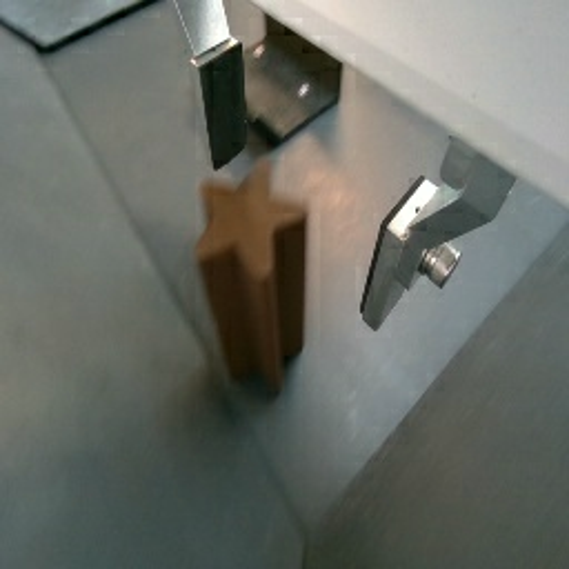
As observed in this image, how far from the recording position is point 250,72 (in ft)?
1.228

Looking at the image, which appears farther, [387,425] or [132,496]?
[387,425]

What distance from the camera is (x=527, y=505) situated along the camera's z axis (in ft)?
0.427

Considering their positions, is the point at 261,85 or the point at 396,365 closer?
the point at 396,365

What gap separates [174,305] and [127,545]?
13.0 cm

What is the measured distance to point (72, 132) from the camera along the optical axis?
0.330 m

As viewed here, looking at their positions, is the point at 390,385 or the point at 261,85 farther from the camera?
the point at 261,85

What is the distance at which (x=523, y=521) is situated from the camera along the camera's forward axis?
0.127 meters

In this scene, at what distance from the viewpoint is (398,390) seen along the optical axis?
22.2 centimetres

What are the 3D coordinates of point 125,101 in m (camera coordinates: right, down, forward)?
(-0.166, -0.150, 0.375)

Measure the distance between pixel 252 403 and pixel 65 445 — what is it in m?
0.109

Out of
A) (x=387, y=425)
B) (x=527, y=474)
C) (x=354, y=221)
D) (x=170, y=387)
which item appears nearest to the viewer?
(x=527, y=474)

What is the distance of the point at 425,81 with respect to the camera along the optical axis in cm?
6.9

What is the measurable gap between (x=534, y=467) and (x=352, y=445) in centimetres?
9.3

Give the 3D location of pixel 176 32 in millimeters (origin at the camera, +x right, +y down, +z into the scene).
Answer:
(-127, -238, 432)

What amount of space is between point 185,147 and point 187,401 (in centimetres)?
21.0

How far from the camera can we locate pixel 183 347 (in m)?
0.220

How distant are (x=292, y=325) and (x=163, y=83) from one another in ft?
0.955

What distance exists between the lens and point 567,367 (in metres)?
0.166

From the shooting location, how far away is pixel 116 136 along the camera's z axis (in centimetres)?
34.9

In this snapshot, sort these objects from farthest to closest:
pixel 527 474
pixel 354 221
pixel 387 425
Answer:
1. pixel 354 221
2. pixel 387 425
3. pixel 527 474

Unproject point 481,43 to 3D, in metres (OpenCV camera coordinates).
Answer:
(0.036, -0.032, 0.061)

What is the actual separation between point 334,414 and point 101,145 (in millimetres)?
298
